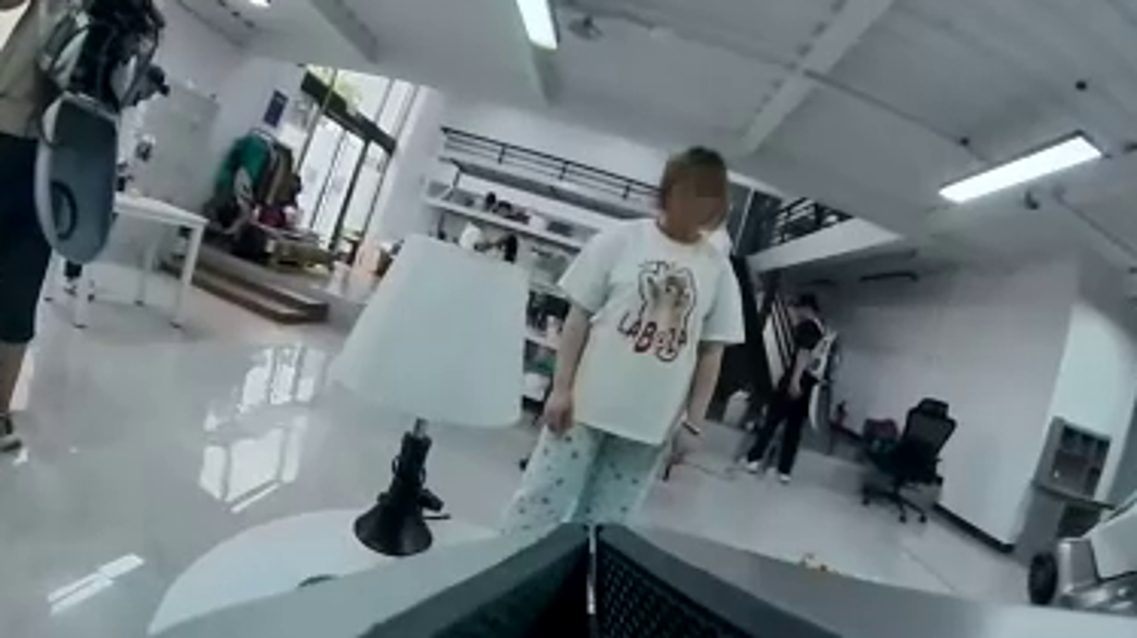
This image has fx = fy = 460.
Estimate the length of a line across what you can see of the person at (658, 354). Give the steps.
Real span ≈ 47.9 cm
Opposite edges: (563, 331), (719, 370)
Span in the image = √((719 - 563)² + (370 - 331)²) = 161 px
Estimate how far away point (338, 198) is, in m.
4.565
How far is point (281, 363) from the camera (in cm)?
276.5
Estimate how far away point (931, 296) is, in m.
4.463
